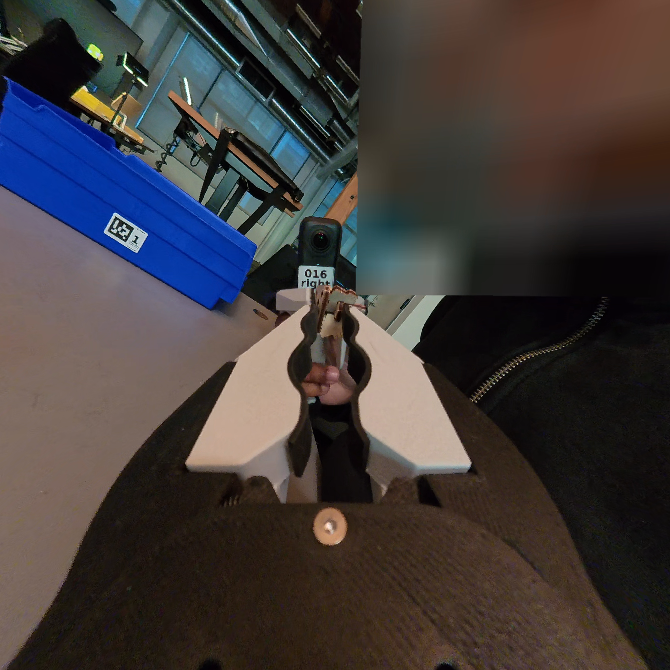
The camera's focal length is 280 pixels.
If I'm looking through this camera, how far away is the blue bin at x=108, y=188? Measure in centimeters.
32.6 centimeters

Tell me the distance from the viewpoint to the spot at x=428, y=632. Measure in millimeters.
39 millimeters

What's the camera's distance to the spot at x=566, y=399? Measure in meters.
0.163 meters

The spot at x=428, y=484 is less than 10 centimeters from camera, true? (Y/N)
Y

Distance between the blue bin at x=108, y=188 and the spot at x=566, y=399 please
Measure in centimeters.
47.6 centimeters

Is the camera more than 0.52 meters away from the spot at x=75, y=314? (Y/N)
N

